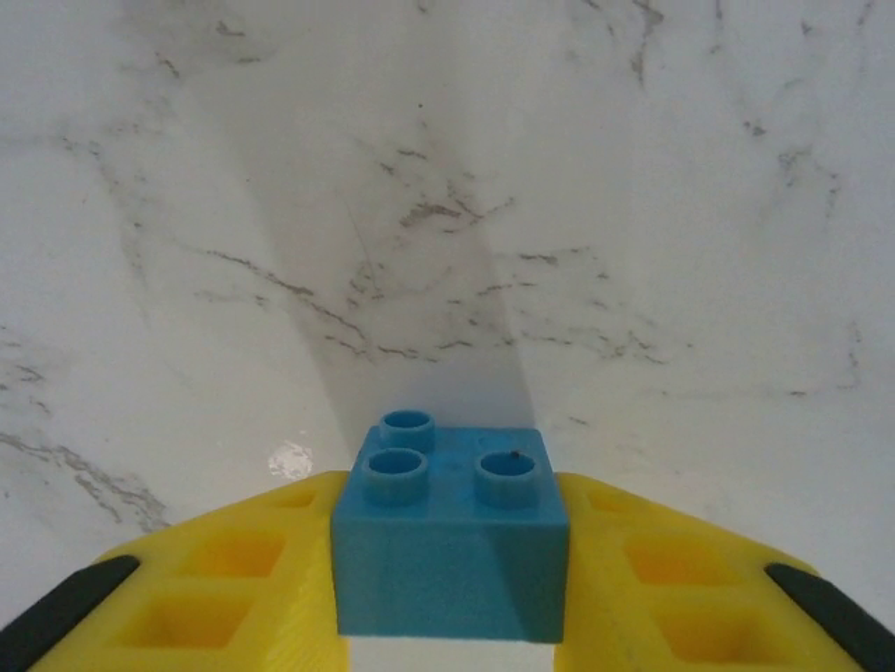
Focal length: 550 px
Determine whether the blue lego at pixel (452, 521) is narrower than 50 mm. yes
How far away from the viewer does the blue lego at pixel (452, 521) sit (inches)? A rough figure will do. Around 3 in.
